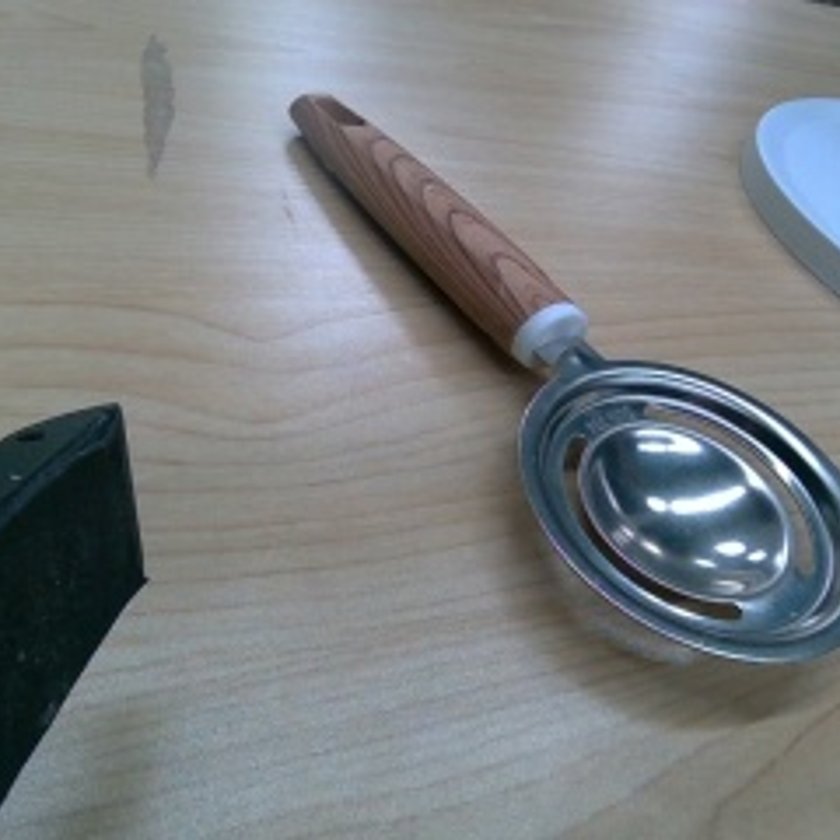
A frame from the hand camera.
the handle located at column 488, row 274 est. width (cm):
1.9
